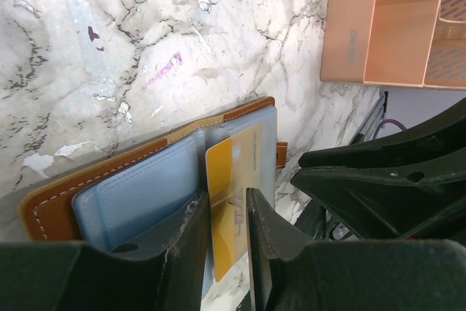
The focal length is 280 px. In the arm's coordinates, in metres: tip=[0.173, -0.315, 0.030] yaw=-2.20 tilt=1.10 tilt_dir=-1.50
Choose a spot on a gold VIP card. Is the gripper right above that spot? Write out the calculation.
Gold VIP card: at (233, 157)
Going straight down, the gripper lands at: (223, 192)
Offset right in the image ~ 0.009 m
Offset up in the image ~ 0.018 m
Image right, in the arm's axes = (cos(yaw), sin(yaw)) = (cos(-2.20), sin(-2.20)) = (-0.589, -0.808)
Image up, in the arm's axes = (-sin(yaw), cos(yaw)) = (0.808, -0.589)
Move = offset right * image right + offset up * image up = 0.009 * (-0.589, -0.808) + 0.018 * (0.808, -0.589) = (0.009, -0.018) m
Goal = tip + move = (0.173, -0.315) + (0.009, -0.018) = (0.182, -0.333) m
Length of the move = sqrt(0.009**2 + (-0.018)**2) = 0.02012 m
Lined up (within 0.02 m)? 0.02012 >= 0.02, so no
